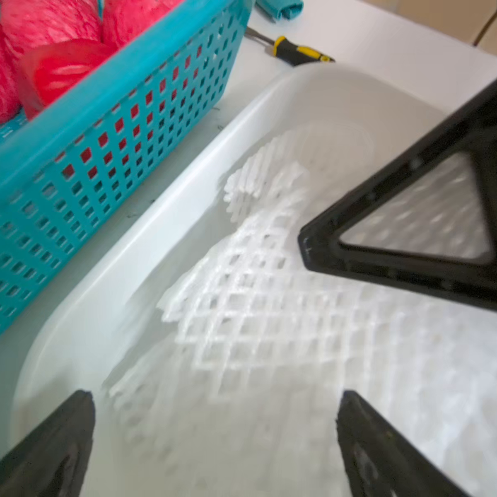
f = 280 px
From the hand's current position, the yellow-handled screwdriver is to the right.
The along-axis distance from the fingertips to the yellow-handled screwdriver works out to 0.241 m.
In the tool frame, the up-or-down offset from the tool line to the yellow-handled screwdriver is 0.120 m up.
